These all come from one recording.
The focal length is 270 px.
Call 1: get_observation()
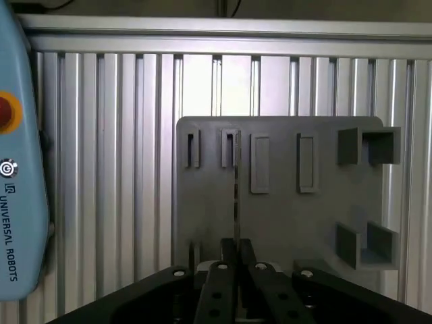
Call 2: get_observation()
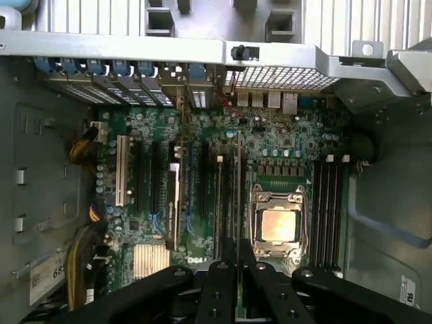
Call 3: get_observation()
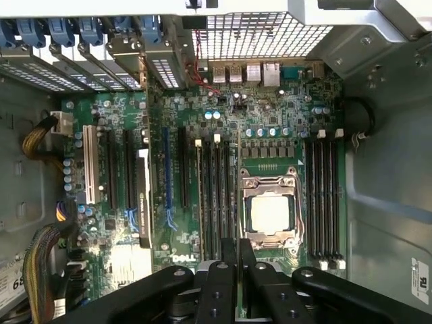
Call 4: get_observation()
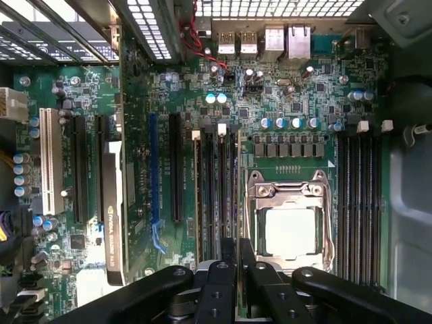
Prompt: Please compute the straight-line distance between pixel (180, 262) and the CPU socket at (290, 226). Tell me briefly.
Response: About 10 cm.

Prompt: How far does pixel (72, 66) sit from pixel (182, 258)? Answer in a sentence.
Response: I'd say 19 cm.

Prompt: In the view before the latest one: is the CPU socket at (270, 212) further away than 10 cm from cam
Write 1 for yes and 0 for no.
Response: 1

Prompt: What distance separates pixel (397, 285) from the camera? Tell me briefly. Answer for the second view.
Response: 25 cm from the camera.

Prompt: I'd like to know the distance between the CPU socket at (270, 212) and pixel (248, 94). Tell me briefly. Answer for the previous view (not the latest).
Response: Best guess: 14 cm.

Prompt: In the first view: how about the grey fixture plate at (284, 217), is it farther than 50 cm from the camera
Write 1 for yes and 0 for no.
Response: 0

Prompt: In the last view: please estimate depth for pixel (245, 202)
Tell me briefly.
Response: 23 cm from the camera.

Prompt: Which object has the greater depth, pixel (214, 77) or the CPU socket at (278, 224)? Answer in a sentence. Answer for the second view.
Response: The CPU socket at (278, 224) is further away.

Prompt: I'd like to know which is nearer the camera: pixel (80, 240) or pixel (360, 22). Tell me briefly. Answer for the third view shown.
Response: Pixel (360, 22), I think.

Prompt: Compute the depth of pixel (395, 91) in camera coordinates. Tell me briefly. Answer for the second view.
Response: Depth: 20 cm.

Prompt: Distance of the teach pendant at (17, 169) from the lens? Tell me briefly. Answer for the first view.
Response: About 23 cm.

